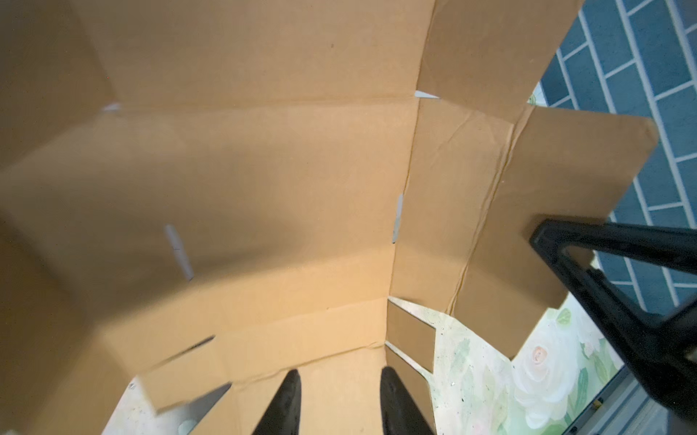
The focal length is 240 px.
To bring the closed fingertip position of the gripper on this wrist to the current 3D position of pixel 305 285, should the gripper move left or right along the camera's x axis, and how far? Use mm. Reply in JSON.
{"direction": "left", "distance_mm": 25}

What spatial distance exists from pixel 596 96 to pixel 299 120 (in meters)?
0.577

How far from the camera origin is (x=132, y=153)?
0.379ft

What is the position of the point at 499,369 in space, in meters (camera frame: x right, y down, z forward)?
(0.213, 0.162, 0.322)

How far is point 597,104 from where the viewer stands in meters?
0.427

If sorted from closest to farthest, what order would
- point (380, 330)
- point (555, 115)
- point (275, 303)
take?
point (555, 115)
point (275, 303)
point (380, 330)

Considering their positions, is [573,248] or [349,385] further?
[349,385]

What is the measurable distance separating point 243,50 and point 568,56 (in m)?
0.609

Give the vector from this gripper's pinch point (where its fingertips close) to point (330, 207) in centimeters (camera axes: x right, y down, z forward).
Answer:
(-0.5, -6.9, 6.9)

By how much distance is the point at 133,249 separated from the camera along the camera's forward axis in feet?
0.449

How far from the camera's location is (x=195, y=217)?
141mm

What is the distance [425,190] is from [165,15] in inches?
6.15

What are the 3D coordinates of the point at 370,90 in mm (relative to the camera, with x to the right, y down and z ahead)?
(17, -77, 136)

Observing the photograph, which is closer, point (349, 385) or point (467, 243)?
point (467, 243)

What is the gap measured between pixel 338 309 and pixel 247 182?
0.400ft

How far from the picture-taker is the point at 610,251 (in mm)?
112

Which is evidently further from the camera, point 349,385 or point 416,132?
point 349,385

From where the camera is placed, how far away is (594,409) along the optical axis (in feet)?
1.237

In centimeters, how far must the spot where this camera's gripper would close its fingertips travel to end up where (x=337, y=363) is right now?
15.8

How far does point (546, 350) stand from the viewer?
0.356 m

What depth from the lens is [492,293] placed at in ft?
0.561

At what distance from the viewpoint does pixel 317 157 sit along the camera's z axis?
14.5 centimetres

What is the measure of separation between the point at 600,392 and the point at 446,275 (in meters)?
0.437

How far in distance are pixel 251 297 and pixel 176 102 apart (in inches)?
4.68

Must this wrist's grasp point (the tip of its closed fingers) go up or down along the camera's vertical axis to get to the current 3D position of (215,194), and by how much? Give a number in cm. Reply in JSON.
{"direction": "up", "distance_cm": 7.3}

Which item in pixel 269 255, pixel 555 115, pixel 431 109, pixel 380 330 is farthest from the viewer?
pixel 380 330

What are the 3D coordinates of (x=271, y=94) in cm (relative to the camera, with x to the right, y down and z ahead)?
(-3.4, -6.8, 12.4)
